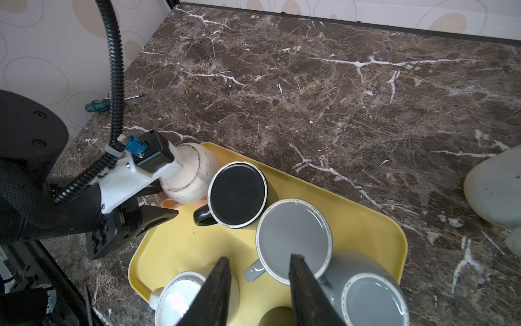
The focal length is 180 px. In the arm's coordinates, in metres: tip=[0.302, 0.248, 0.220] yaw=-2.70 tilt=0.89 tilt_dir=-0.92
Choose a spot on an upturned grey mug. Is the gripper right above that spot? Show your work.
Upturned grey mug: pixel (293, 237)
Spot straight below the gripper: (281, 254)
Error right in the picture ~ 0.013 m
Error up in the picture ~ 0.015 m
Picture right, in the arm's axes = (cos(yaw), sin(yaw)) = (cos(-2.70), sin(-2.70)) = (-0.904, -0.427)
Picture up, in the arm's axes = (-sin(yaw), cos(yaw)) = (0.427, -0.904)
Move = error right * picture right + error up * picture up = 0.013 * (-0.904, -0.427) + 0.015 * (0.427, -0.904) = (-0.005, -0.019) m
New position = tip + move = (0.302, 0.248) + (-0.005, -0.019) = (0.297, 0.229) m
Length of the move = sqrt((-0.005)**2 + (-0.019)**2) = 0.01965 m
Lined up (within 0.02 m)? 0.01965 < 0.02, so yes
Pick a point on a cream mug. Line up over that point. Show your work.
Cream mug: pixel (187, 176)
Spot straight below the gripper: (281, 254)
Error right in the picture ~ -0.129 m
Error up in the picture ~ 0.092 m
Picture right, in the arm's axes = (cos(yaw), sin(yaw)) = (cos(-2.70), sin(-2.70)) = (-0.904, -0.427)
Picture up, in the arm's axes = (-sin(yaw), cos(yaw)) = (0.427, -0.904)
Move = error right * picture right + error up * picture up = -0.129 * (-0.904, -0.427) + 0.092 * (0.427, -0.904) = (0.156, -0.028) m
New position = tip + move = (0.302, 0.248) + (0.156, -0.028) = (0.458, 0.220) m
Length of the move = sqrt(0.156**2 + (-0.028)**2) = 0.158 m
Lined up already (within 0.02 m)? 0.158 >= 0.02, so no
